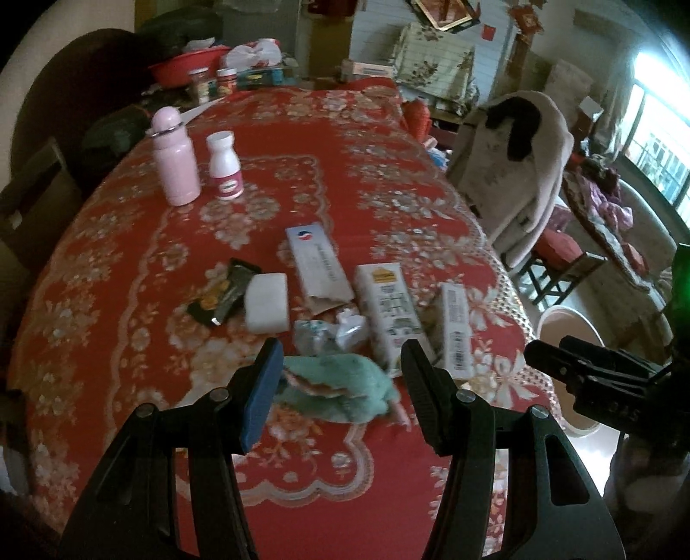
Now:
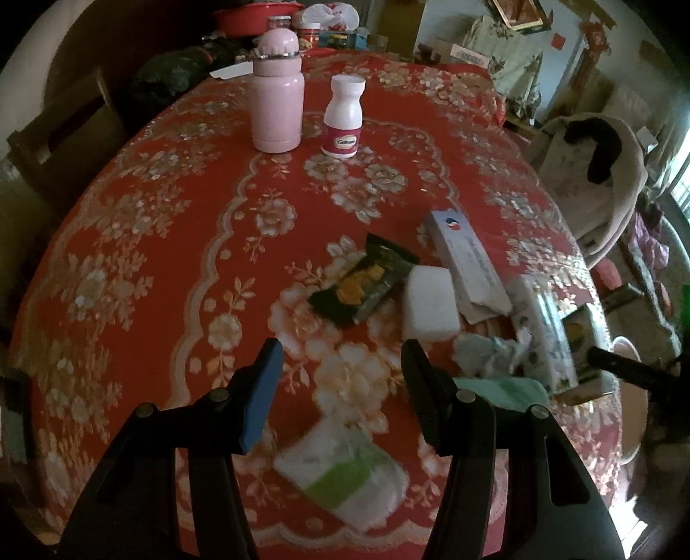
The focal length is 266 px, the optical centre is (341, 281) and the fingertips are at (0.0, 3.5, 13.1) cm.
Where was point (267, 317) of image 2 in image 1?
[165, 326]
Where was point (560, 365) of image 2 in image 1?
[403, 341]
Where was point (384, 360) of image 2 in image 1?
[238, 348]
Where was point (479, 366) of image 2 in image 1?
[310, 347]
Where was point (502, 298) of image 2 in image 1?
[343, 289]
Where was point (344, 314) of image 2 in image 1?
[208, 317]
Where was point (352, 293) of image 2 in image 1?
[210, 302]
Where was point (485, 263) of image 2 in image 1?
[331, 262]
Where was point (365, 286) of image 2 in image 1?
[218, 296]
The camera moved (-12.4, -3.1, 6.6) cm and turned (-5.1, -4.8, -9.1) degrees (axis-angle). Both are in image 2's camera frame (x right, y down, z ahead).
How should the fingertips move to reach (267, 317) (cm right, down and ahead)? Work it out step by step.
Match in image 1: (165, 326)
Lens distortion: too large to triangulate
Estimated depth ~ 20.1 cm
Right of the camera ~ -5.8 cm
Down from the camera ~ 2.8 cm
From the fingertips = (right, down, depth) - fingertips = (-5.8, 2.8, 20.1) - (0.0, 3.5, 13.1) = (-5.8, -0.7, 7.0) cm
Would closing now pinch that exact spot? no
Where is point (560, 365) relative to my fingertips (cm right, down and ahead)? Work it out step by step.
Match in image 1: (403, 341)
Lens distortion: too large to triangulate
Estimated depth ~ 16.4 cm
Right of the camera ~ 19.1 cm
Down from the camera ~ 7.3 cm
From the fingertips = (right, down, depth) - fingertips = (19.1, 7.3, 16.4) - (0.0, 3.5, 13.1) = (19.1, 3.8, 3.3) cm
Would closing now pinch that exact spot? no
